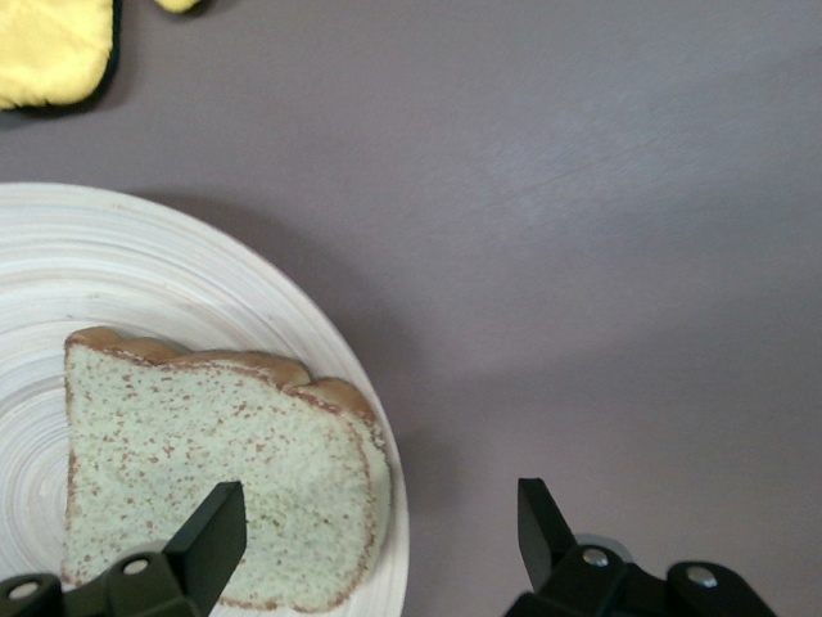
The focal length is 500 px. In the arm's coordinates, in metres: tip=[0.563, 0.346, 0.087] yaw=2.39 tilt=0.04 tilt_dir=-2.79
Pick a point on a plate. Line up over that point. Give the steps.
Plate: pixel (166, 277)
Where the gripper would land: (384, 457)
Gap right in the picture: about -0.087 m
Gap up in the picture: about 0.072 m
Picture right, in the arm's axes = (cos(yaw), sin(yaw)) = (cos(2.39), sin(2.39)) = (-0.731, 0.683)
Picture up, in the arm's axes = (-sin(yaw), cos(yaw)) = (-0.683, -0.731)
Move = gap right * picture right + gap up * picture up = -0.087 * (-0.731, 0.683) + 0.072 * (-0.683, -0.731) = (0.014, -0.112) m
New position = tip + move = (0.563, 0.346) + (0.014, -0.112) = (0.577, 0.234) m
Length of the move = sqrt(0.014^2 + (-0.112)^2) = 0.113 m
Lined up before the move (within 0.02 m)? 0.113 >= 0.02, so no
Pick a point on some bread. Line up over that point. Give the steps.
Bread: pixel (218, 463)
Where the gripper would land: (384, 457)
Gap right in the picture: about -0.064 m
Gap up in the picture: about -0.001 m
Picture right, in the arm's axes = (cos(yaw), sin(yaw)) = (cos(2.39), sin(2.39)) = (-0.731, 0.683)
Picture up, in the arm's axes = (-sin(yaw), cos(yaw)) = (-0.683, -0.731)
Move = gap right * picture right + gap up * picture up = -0.064 * (-0.731, 0.683) + (-0.001) * (-0.683, -0.731) = (0.047, -0.043) m
New position = tip + move = (0.563, 0.346) + (0.047, -0.043) = (0.610, 0.303) m
Length of the move = sqrt(0.047^2 + (-0.043)^2) = 0.064 m
Lined up before the move (within 0.02 m)? 0.064 >= 0.02, so no
